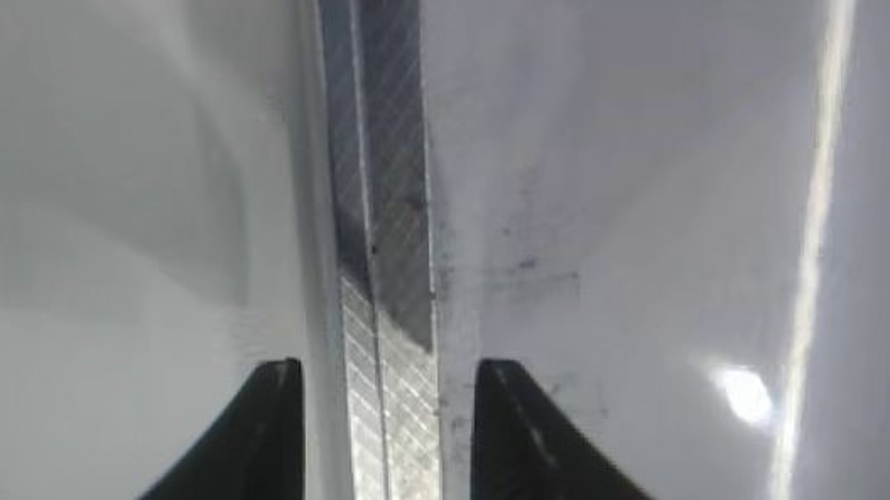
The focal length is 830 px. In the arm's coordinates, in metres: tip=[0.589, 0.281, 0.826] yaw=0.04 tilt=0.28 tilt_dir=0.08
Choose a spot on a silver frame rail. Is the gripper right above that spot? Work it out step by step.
Silver frame rail: at (384, 245)
Going straight down, the gripper lands at: (359, 356)
Offset right in the image ~ 0.004 m
Offset up in the image ~ 0.019 m
Image right, in the arm's axes = (cos(yaw), sin(yaw)) = (cos(0.04), sin(0.04)) = (0.999, 0.040)
Image up, in the arm's axes = (-sin(yaw), cos(yaw)) = (-0.040, 0.999)
Move = offset right * image right + offset up * image up = 0.004 * (0.999, 0.040) + 0.019 * (-0.040, 0.999) = (0.003, 0.019) m
Target = tip + move = (0.589, 0.281) + (0.003, 0.019) = (0.592, 0.300) m
Distance to move = sqrt(0.003**2 + 0.019**2) = 0.019 m
Lined up (within 0.02 m)? 0.019 < 0.02, so yes
